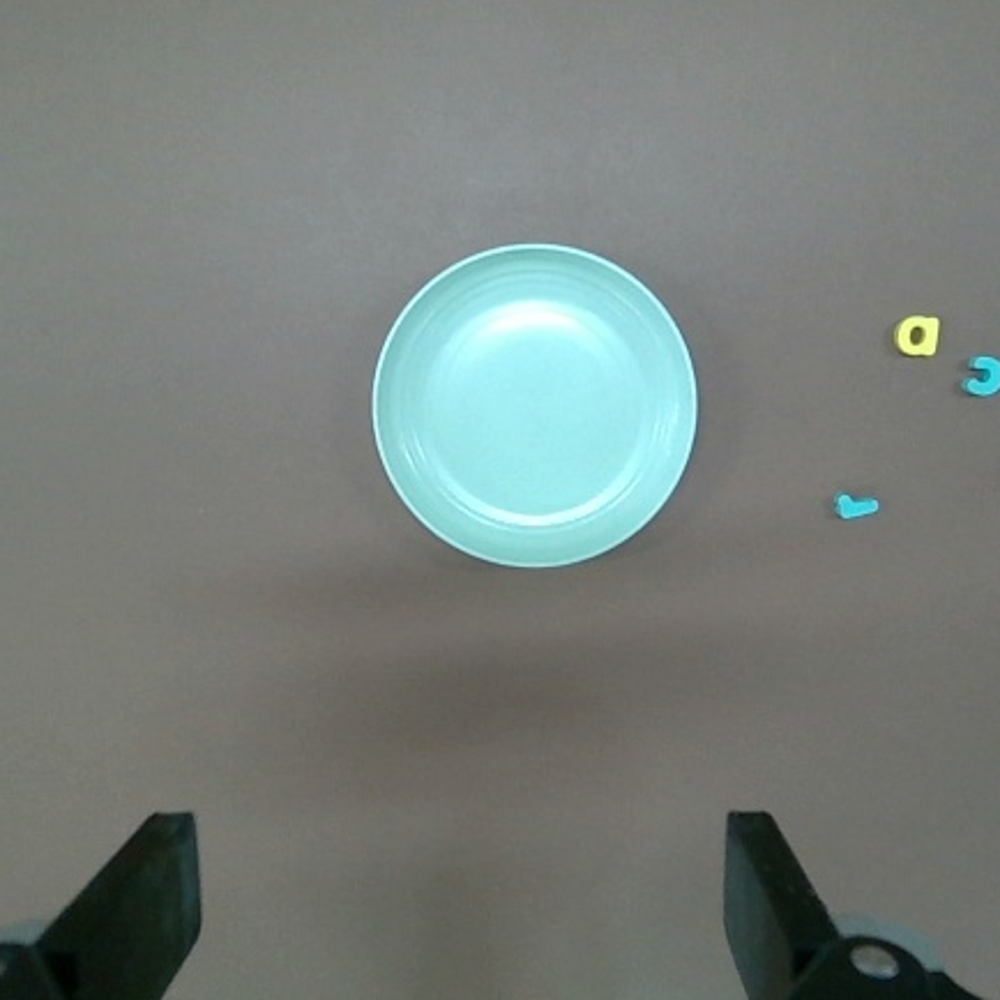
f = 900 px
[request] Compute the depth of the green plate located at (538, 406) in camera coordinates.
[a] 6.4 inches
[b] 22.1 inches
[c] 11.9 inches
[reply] b
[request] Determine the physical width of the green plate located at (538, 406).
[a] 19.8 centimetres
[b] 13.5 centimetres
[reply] a
